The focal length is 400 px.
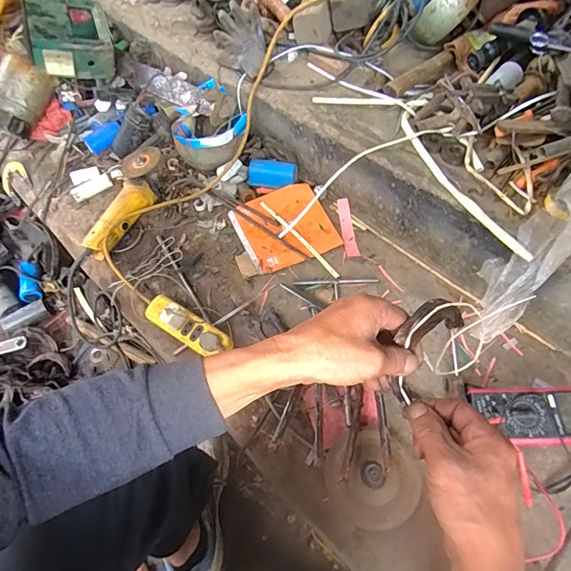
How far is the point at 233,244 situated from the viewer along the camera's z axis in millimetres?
922

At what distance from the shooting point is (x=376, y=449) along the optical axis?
2.100 feet

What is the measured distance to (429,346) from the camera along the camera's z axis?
2.535ft

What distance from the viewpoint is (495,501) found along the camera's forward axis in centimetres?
27.9

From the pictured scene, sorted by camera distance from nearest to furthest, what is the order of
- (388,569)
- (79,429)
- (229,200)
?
(79,429)
(388,569)
(229,200)

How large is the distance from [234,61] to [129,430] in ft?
3.171

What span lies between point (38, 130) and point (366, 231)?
1003 millimetres

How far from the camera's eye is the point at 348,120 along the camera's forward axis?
86.3cm

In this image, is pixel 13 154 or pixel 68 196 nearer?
pixel 68 196

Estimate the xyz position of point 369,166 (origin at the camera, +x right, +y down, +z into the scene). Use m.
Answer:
(0.173, -0.245, 0.818)

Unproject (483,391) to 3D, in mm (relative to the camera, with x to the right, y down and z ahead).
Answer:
(336, 180, 676)

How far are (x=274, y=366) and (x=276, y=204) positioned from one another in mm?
697

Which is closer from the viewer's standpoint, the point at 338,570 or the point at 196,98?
the point at 338,570

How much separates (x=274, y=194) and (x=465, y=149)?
1.404 ft

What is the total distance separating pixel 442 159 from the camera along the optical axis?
78.8cm

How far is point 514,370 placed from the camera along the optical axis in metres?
0.734

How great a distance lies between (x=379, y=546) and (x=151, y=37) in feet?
4.533

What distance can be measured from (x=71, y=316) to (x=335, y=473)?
76.9cm

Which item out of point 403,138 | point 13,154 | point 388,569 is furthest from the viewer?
point 13,154

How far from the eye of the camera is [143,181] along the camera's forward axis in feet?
3.144

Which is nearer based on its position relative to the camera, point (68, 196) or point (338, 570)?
point (338, 570)

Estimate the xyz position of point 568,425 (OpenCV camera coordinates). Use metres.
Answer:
(0.454, 0.225, 0.638)

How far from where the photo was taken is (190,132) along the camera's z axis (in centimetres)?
105.1
